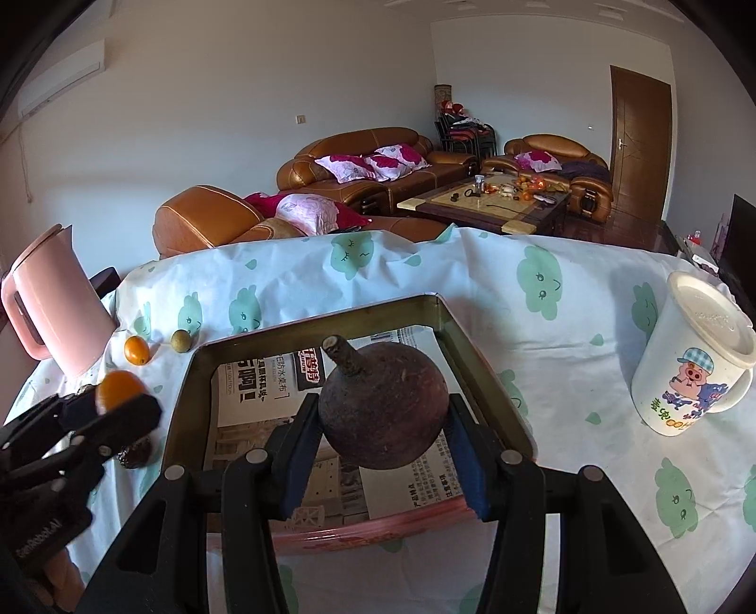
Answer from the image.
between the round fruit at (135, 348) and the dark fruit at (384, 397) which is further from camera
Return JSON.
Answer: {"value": "round fruit"}
